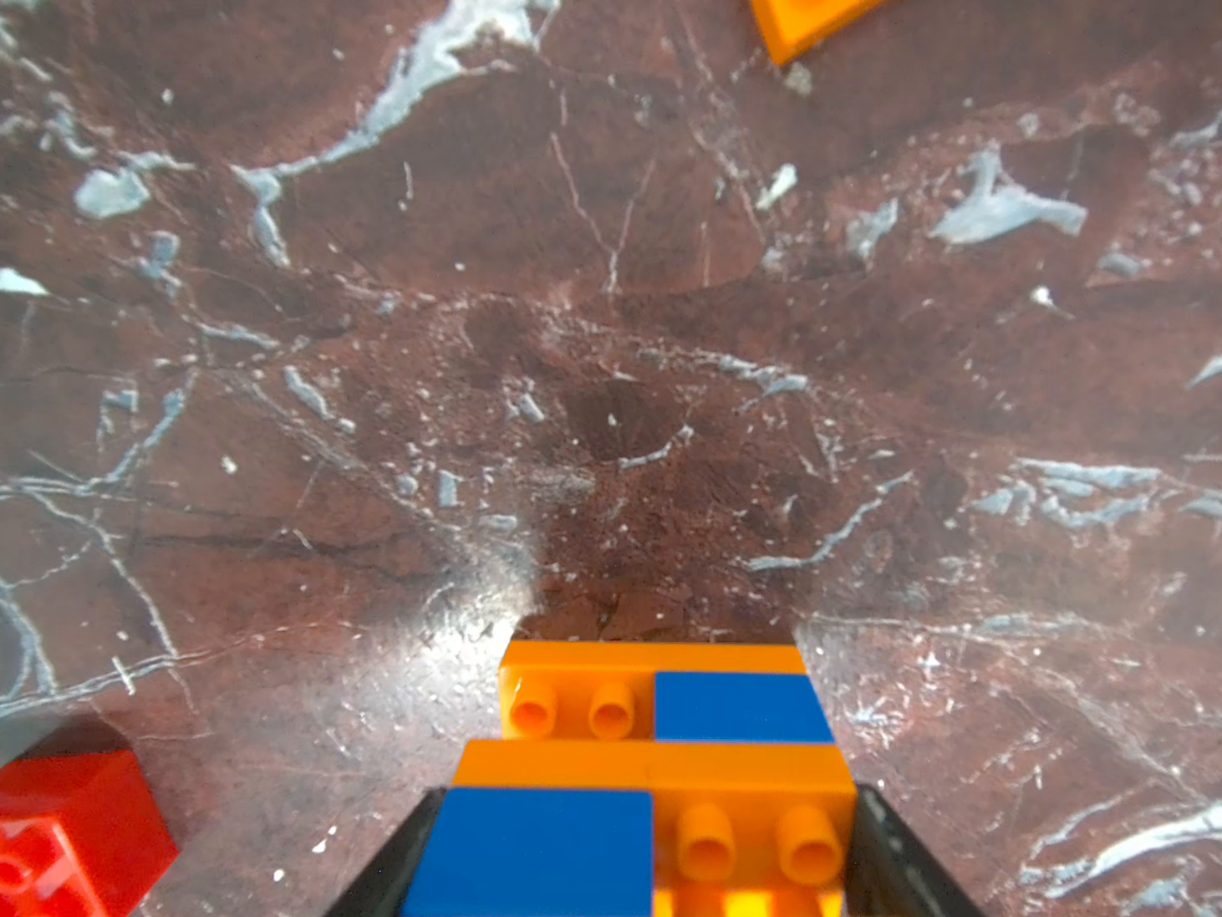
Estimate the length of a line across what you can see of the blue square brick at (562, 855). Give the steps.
Physical span ≈ 3.0 cm
Opposite edges: (424, 854), (653, 856)
Span in pixels = √((653 - 424)² + (856 - 854)²) = 229 px
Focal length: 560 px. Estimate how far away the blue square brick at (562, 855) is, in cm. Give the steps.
Depth = focal length · physical span / span in pixels = 560 · 3.0 / 229 = 7.3 cm
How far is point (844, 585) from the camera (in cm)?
12.0
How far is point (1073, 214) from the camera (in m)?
0.099
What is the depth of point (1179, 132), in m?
0.095
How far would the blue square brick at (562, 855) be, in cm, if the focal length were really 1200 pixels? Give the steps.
Depth = focal length · physical span / span in pixels = 1200 · 3.0 / 229 = 15.7 cm
